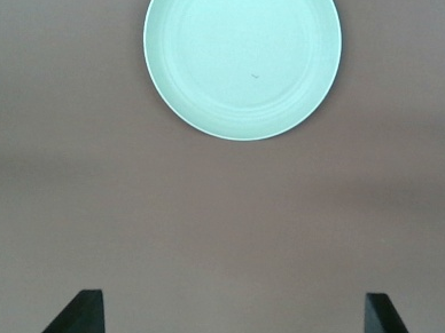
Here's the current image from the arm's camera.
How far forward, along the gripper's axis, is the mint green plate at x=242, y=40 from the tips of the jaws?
37.5 centimetres
